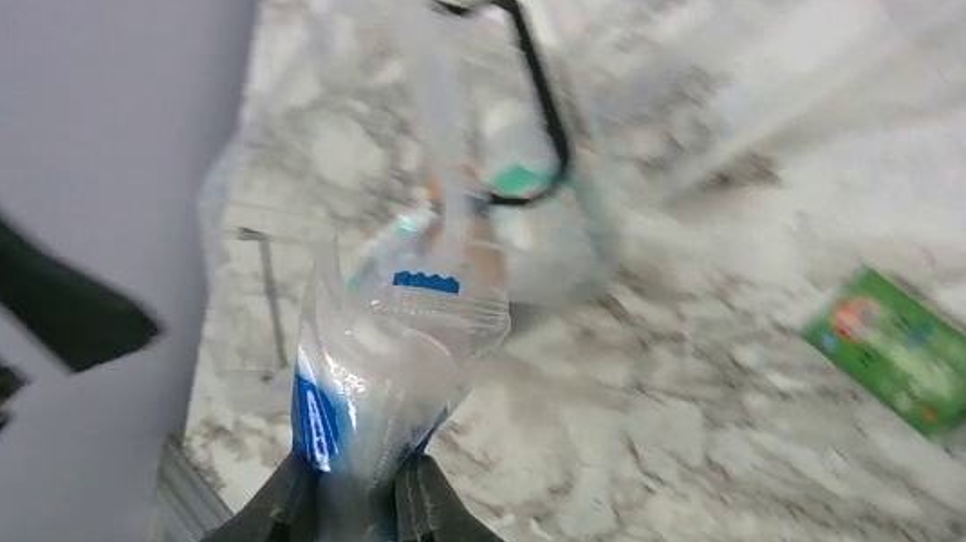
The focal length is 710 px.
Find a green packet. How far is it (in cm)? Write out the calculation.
Location: (880, 335)
Opposite edges: (871, 391), (934, 312)
Span in pixels = sqrt((934 - 871)^2 + (391 - 312)^2) = 101 px
Actual span ≈ 3.2 cm
Distance = focal length * actual span / span in pixels = 710 * 3.2 / 101 = 22.5 cm
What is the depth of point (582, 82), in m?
0.378
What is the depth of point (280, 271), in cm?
62.9
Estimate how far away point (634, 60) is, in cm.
35.3
